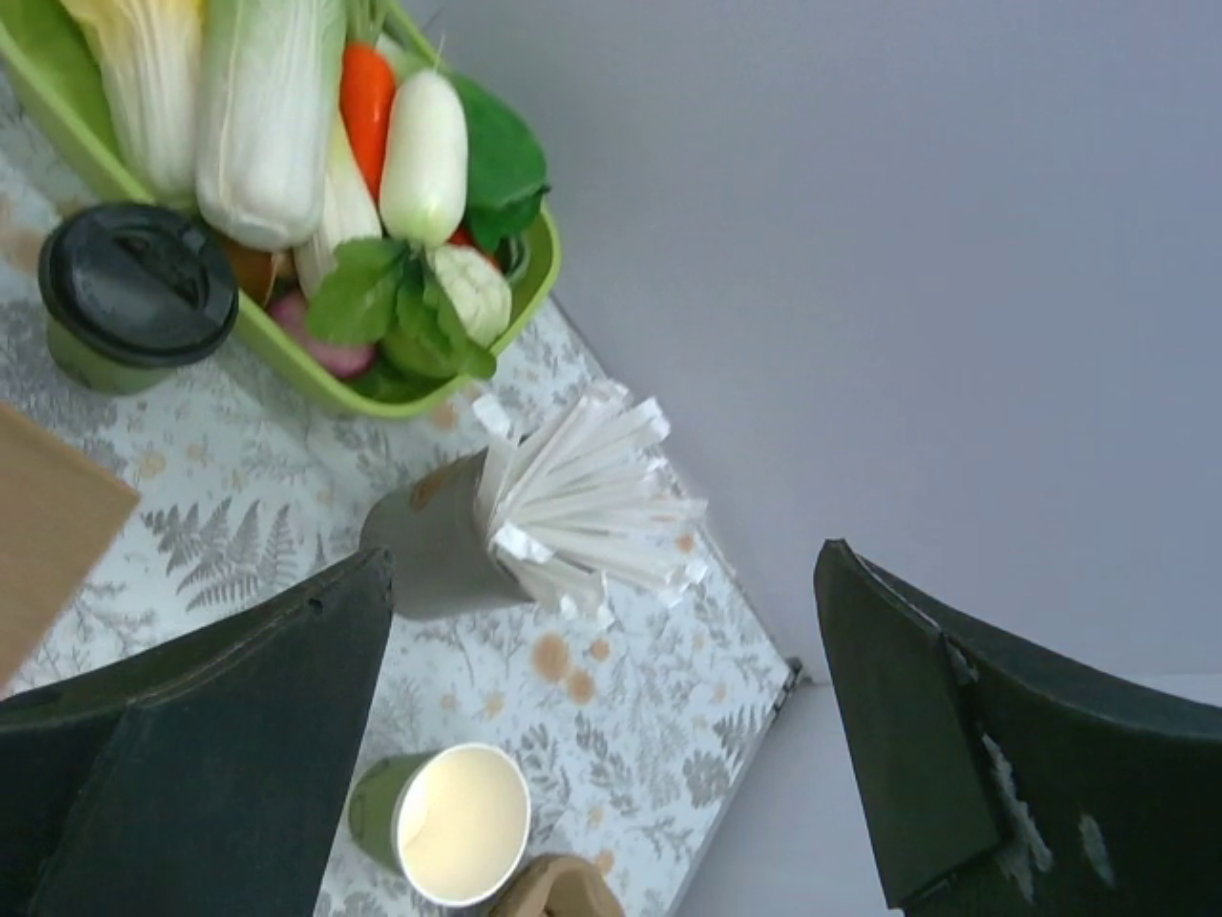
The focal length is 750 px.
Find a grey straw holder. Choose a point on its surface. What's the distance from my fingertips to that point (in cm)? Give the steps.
Where the fingertips would meet: at (604, 563), depth ≈ 14.9 cm
Grey straw holder: at (447, 574), depth ≈ 47.5 cm
Ahead = object depth − fingertip depth = 47.5 − 14.9 = 32.6 cm
Right of the fingertips ≈ -10.2 cm
Down from the fingertips ≈ 4.9 cm
Straight-line distance = √(ahead² + right² + down²) = √(32.6² + (-10.2)² + 4.9²) = 34.5 cm
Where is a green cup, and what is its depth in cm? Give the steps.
Pixel: (440, 816)
Edge pixels: (380, 762), (518, 865)
Span in pixels = √((518 − 380)² + (865 − 762)²) = 172 px
True span ≈ 10.8 cm
Depth = focal length × true span ÷ span in pixels = 750 × 10.8 ÷ 172 = 47.1 cm
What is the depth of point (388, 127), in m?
0.519
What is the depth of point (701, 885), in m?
0.700
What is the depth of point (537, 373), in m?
0.702
